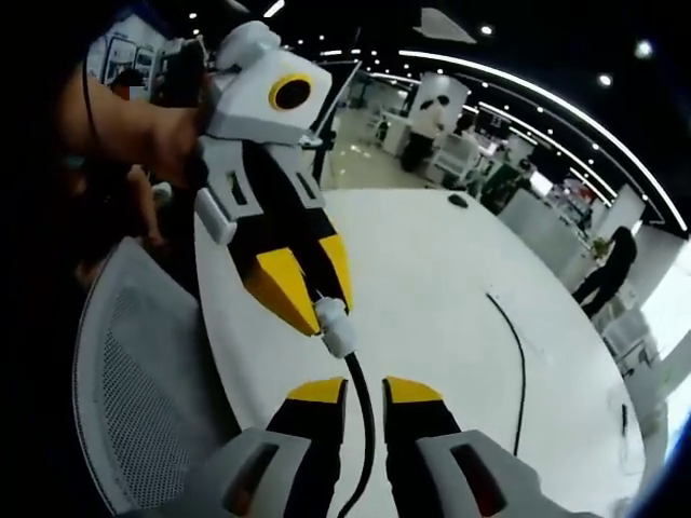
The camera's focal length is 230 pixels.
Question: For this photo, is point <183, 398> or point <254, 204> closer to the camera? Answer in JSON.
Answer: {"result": "point <254, 204>"}

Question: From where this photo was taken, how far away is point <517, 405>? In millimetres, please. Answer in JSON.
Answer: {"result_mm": 300}

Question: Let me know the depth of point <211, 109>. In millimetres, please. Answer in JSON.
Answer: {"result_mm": 82}

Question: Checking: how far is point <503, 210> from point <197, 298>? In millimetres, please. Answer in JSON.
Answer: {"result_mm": 1274}

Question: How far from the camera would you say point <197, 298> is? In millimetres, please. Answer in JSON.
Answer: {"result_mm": 316}

